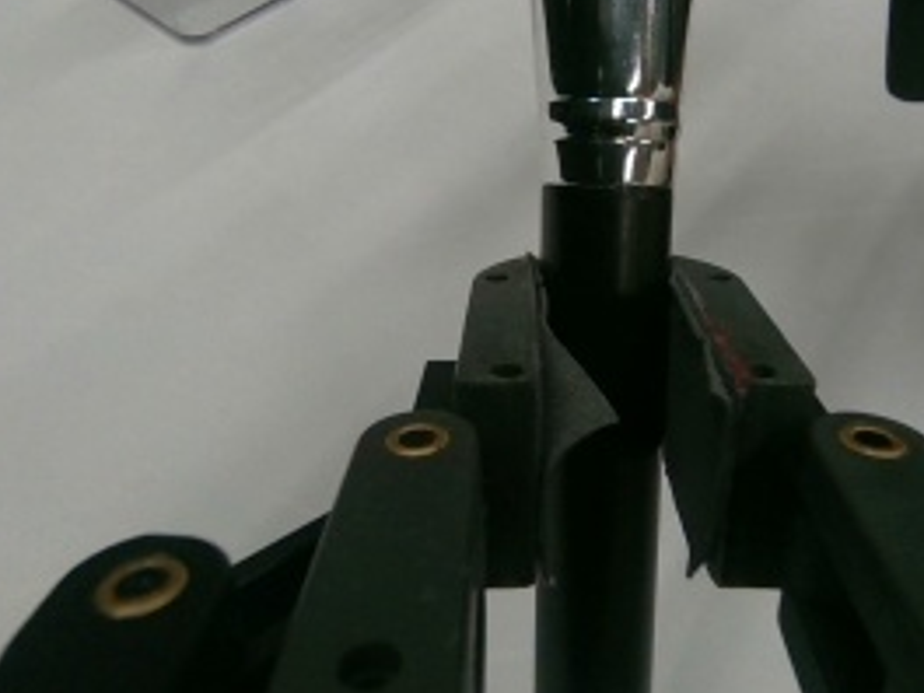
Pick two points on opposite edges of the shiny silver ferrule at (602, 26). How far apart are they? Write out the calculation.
Real size ≈ 1.7 cm
Edges: (537, 26), (687, 26)
Size in pixels = 687 − 537 = 150 px
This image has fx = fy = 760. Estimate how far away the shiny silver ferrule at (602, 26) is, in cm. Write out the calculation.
Distance from the camera = focal length × real size / size in pixels = 760 × 1.7 / 150 = 8.6 cm
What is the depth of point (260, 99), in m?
0.247
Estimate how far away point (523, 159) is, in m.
0.246
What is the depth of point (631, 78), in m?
0.082
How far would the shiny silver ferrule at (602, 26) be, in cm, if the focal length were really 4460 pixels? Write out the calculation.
Distance from the camera = focal length × real size / size in pixels = 4460 × 1.7 / 150 = 50.5 cm
